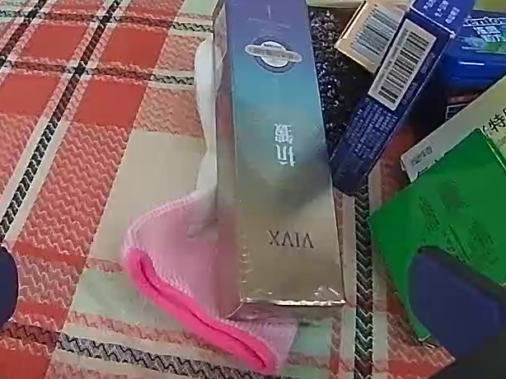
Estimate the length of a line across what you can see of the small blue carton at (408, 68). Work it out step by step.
True size ≈ 1.7 cm
Edges: (385, 54), (427, 80)
Apparent size = √((427 − 385)² + (80 − 54)²) = 49 px
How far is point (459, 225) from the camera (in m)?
0.21
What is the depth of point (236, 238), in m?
0.20
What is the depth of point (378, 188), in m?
0.27
